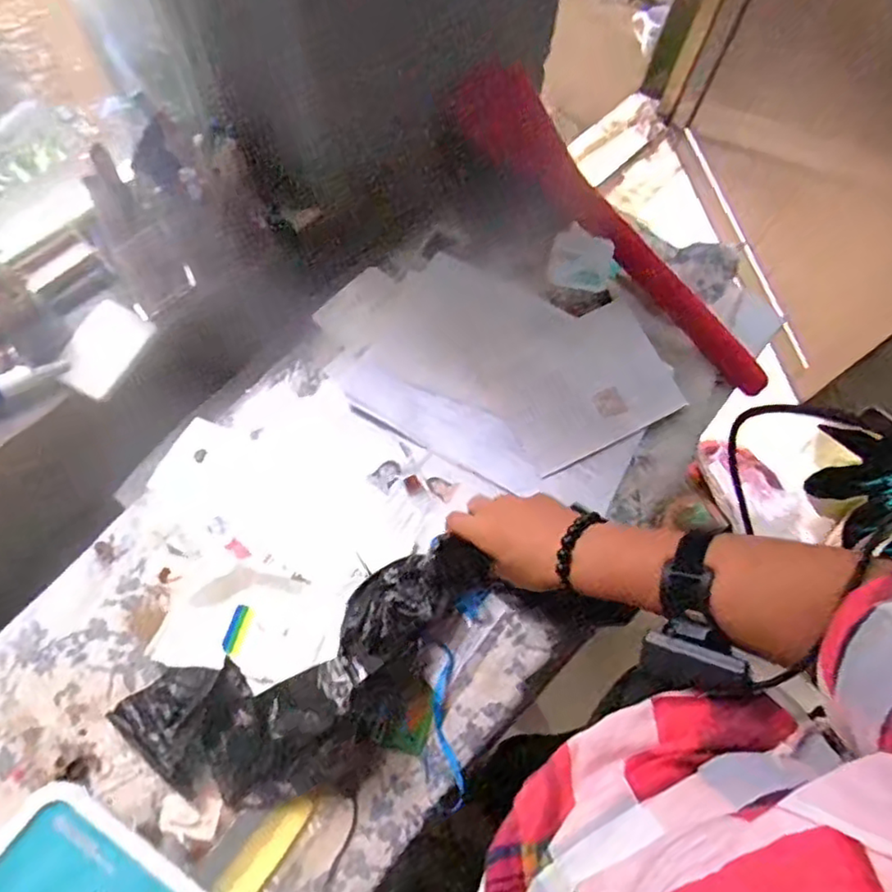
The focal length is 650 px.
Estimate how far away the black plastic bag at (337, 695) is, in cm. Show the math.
Opposite edges: (121, 735), (489, 559)
True size: about 34.6 cm
Apparent size = sqrt((489 - 121)^2 + (735 - 559)^2) = 408 px
Depth = focal length * true size / apparent size = 650 * 34.6 / 408 = 55.1 cm
